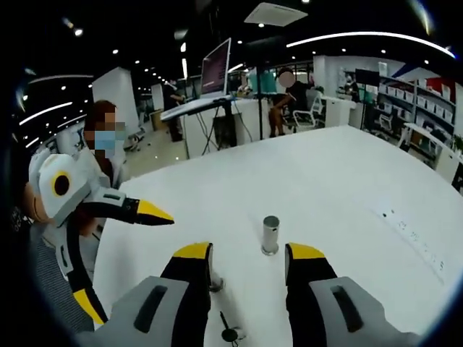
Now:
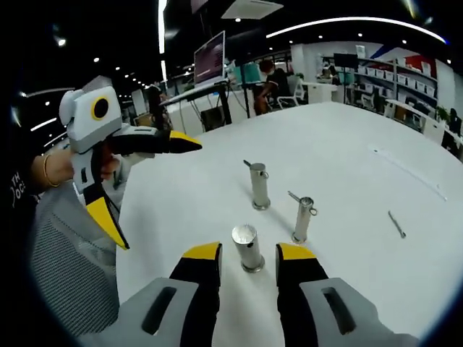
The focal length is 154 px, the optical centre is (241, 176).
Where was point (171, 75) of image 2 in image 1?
[189, 75]
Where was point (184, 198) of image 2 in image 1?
[149, 247]
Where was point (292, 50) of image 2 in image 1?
[314, 62]
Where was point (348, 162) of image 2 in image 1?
[342, 236]
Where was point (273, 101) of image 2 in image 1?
[288, 114]
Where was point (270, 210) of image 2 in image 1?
[219, 292]
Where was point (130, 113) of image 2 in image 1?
[147, 107]
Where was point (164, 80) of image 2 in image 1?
[185, 78]
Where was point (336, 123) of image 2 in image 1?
[346, 162]
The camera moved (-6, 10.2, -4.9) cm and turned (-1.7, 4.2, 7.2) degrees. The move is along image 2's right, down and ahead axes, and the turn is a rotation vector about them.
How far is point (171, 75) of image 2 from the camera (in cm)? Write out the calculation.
Match in image 1: (189, 75)
Lens distortion: too large to triangulate
Estimated depth ~ 366.2 cm
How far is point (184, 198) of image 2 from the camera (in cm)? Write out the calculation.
Match in image 1: (149, 247)
Lens distortion: too large to triangulate
Estimated depth ~ 25.5 cm
